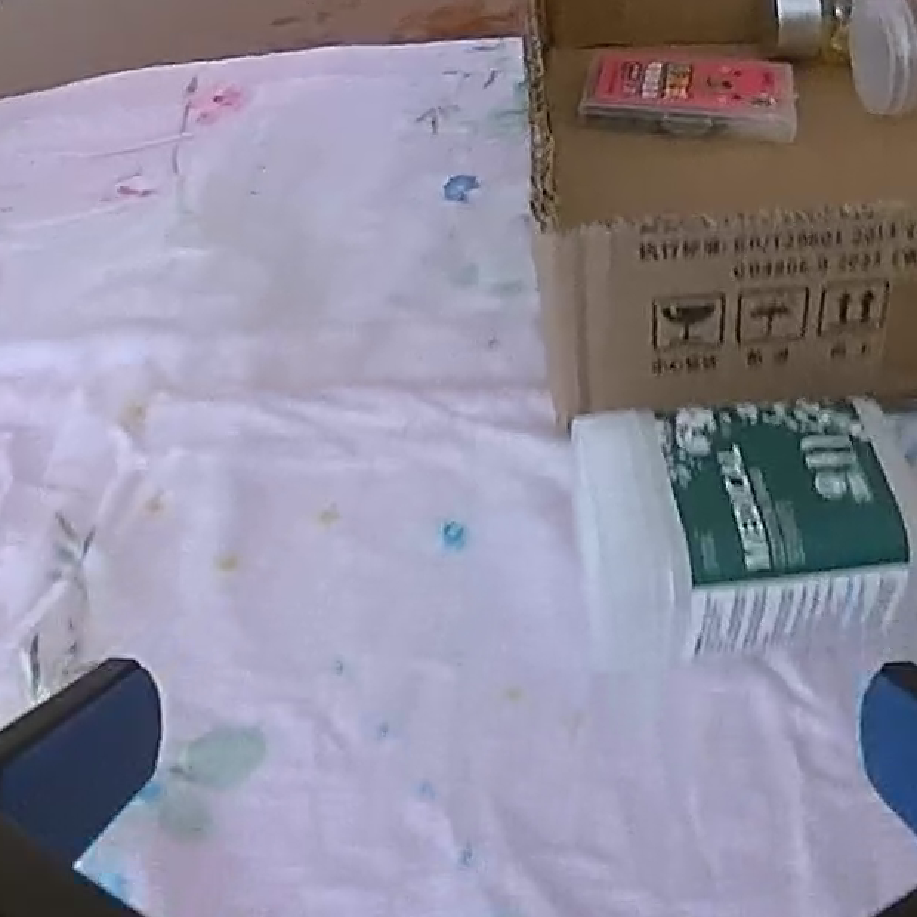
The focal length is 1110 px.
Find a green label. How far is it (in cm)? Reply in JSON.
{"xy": [744, 528], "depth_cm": 25.0}
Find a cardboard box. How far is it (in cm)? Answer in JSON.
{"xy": [907, 292], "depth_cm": 29.5}
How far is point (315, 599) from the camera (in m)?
0.29
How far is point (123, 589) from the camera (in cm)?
29.6
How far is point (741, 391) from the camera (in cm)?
31.9
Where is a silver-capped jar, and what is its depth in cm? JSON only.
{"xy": [833, 3], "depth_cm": 44.5}
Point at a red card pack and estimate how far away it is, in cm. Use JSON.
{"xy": [685, 92], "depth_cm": 43.0}
